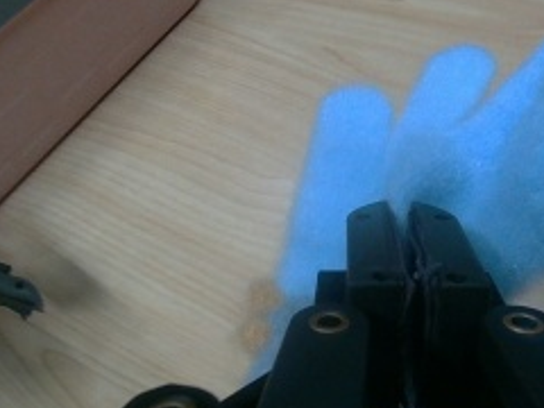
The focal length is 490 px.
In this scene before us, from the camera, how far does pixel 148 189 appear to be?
28.6cm

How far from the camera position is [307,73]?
0.989 feet

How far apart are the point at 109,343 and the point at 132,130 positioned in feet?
0.445

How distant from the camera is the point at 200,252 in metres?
0.251

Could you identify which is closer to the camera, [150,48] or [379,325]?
[379,325]

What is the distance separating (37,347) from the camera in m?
0.249

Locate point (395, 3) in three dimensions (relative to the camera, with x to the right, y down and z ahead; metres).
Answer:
(0.080, -0.130, 0.315)

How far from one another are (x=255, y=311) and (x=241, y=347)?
17 mm

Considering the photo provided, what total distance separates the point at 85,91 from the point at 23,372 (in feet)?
0.559

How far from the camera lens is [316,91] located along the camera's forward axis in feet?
0.950

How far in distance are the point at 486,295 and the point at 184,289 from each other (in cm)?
18.9

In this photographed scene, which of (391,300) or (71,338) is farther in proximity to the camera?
(71,338)

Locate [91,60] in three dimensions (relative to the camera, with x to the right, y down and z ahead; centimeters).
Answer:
(-10.8, -8.8, 32.5)

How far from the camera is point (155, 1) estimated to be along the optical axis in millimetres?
345

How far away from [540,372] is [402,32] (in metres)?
0.277

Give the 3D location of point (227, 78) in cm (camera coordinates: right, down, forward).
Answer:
(-2.6, -7.9, 32.0)

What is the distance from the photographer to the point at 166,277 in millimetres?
249

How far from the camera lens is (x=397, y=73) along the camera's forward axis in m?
0.279

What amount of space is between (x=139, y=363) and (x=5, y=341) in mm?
76

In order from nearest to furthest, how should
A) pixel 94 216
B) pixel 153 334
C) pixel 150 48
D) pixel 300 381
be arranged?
pixel 300 381
pixel 153 334
pixel 94 216
pixel 150 48

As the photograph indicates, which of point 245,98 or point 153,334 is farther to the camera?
point 245,98

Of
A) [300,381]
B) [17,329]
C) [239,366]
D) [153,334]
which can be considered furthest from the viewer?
[17,329]

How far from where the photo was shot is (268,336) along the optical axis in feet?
0.704
